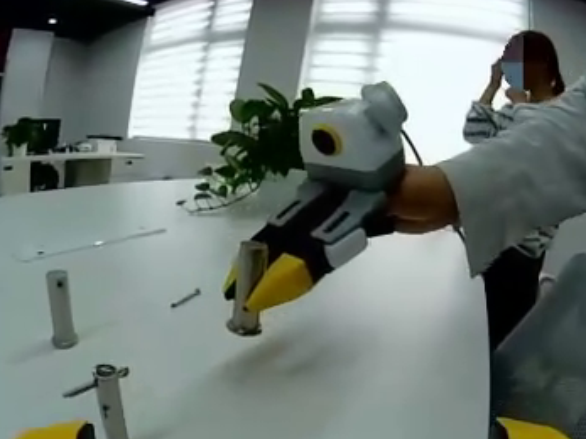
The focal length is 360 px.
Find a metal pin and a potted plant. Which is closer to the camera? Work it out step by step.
Metal pin: at (245, 323), depth: about 25.2 cm
Potted plant: at (259, 151), depth: about 87.7 cm
Depths: 25.2 < 87.7
Closer: metal pin
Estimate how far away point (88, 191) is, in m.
0.98
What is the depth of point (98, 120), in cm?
409.6
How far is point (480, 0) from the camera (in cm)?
176.1
